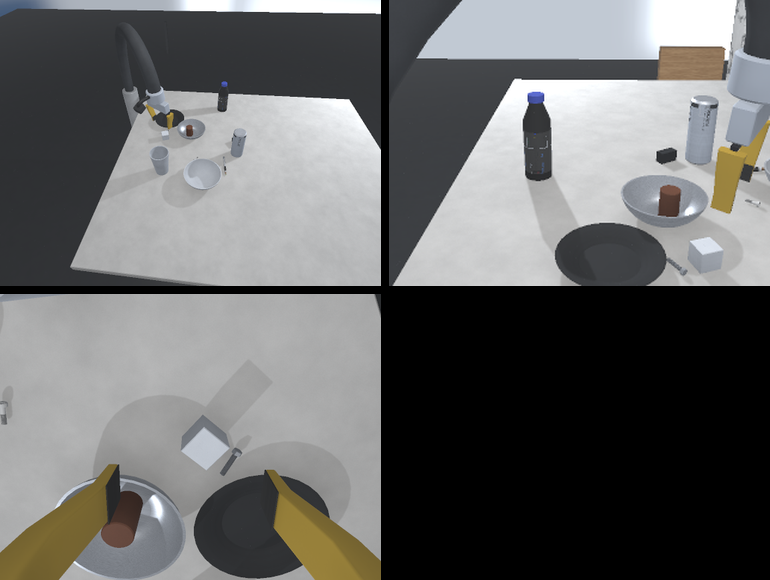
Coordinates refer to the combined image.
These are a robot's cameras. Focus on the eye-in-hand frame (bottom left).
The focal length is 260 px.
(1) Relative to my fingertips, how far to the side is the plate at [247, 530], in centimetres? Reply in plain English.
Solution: It's 6.8 cm right.
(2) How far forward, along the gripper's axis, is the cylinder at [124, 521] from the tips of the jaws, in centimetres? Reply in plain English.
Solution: Something like 7.0 cm.
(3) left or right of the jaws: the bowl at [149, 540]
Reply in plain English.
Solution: Pretty sure it's left.
